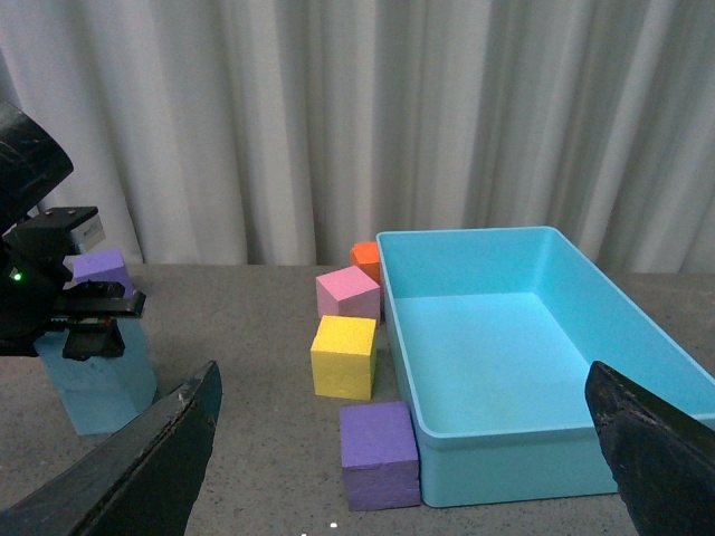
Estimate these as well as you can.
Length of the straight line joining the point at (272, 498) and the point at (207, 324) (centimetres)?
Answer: 27.4
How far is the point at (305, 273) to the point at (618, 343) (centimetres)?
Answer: 43.2
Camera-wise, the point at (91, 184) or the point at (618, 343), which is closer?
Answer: point at (618, 343)
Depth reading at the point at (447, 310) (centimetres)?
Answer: 60.1
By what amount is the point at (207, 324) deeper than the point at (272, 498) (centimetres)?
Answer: 21.1
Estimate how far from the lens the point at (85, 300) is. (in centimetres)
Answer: 33.0
